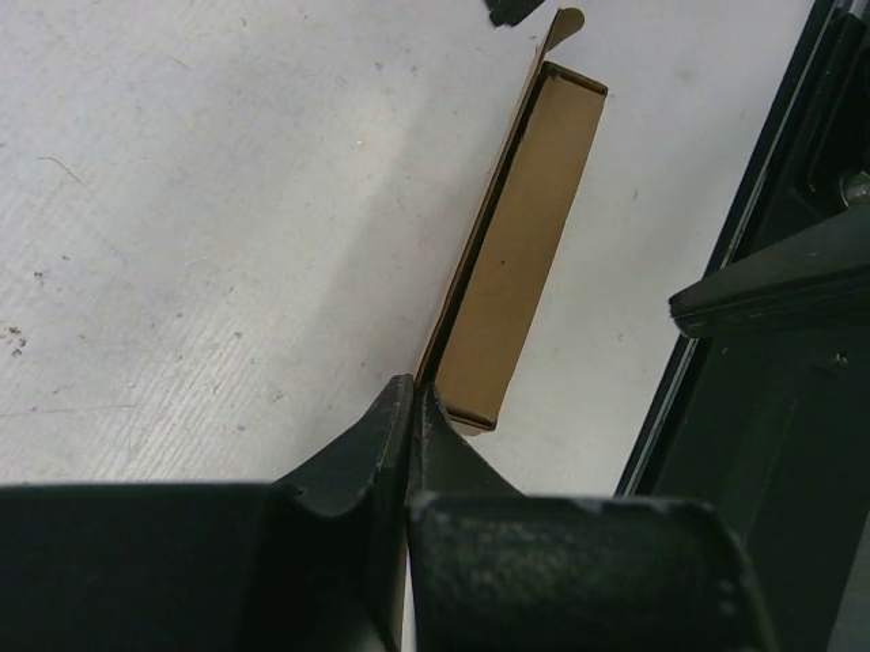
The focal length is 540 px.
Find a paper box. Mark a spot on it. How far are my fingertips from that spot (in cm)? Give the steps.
Where the fingertips would meet: at (414, 393), depth ≈ 14.9 cm
Paper box: at (524, 260), depth ≈ 18.5 cm
Ahead = object depth - fingertip depth = 18.5 - 14.9 = 3.6 cm
Right of the fingertips ≈ 3.7 cm
Down from the fingertips ≈ -4.2 cm
Total distance = sqrt(ahead^2 + right^2 + down^2) = sqrt(3.6^2 + 3.7^2 + (-4.2)^2) = 6.7 cm
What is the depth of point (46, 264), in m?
0.21
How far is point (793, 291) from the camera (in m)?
0.12
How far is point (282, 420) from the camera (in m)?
0.23
